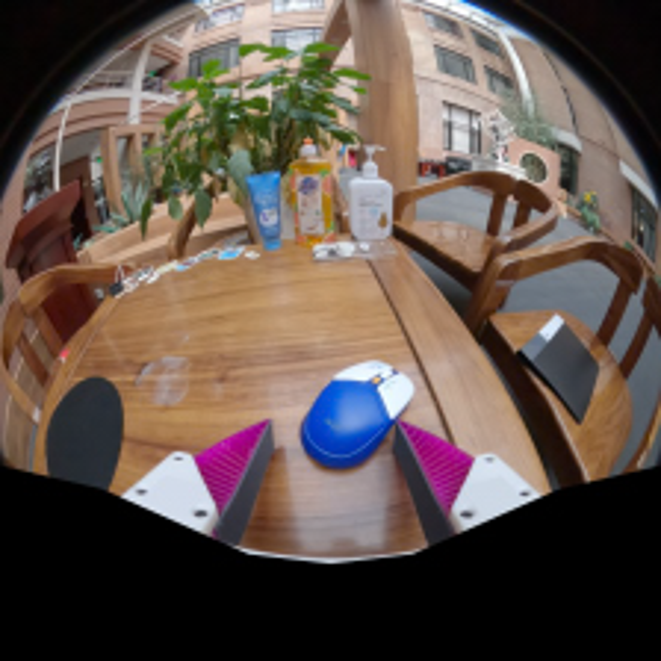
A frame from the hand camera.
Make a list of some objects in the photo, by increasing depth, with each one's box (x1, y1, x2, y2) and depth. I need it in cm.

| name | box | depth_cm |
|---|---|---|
| blue and white computer mouse | [301, 360, 413, 469] | 17.8 |
| blue squeeze tube | [245, 171, 280, 251] | 42.7 |
| yellow liquid soap bottle | [289, 139, 336, 248] | 43.6 |
| white pump bottle | [348, 145, 392, 242] | 44.5 |
| wooden chair | [392, 171, 558, 289] | 84.9 |
| wooden chair | [168, 177, 348, 260] | 145.1 |

